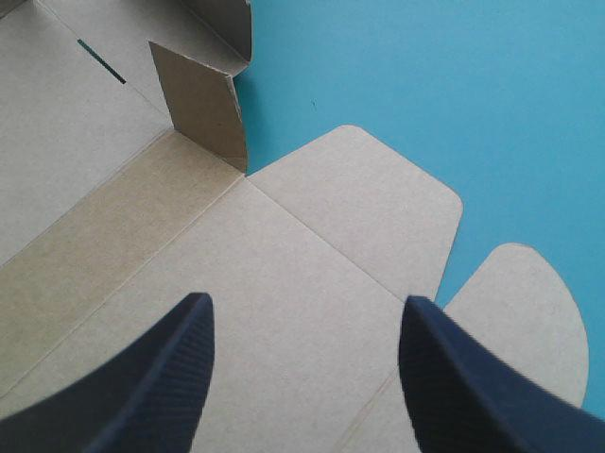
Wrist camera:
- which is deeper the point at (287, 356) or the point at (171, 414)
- The point at (287, 356)
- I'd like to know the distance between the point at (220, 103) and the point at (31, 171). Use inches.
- 7.6 inches
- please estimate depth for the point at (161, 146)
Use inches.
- 16.8 inches
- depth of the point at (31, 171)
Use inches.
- 16.6 inches
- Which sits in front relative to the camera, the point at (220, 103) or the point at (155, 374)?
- The point at (155, 374)
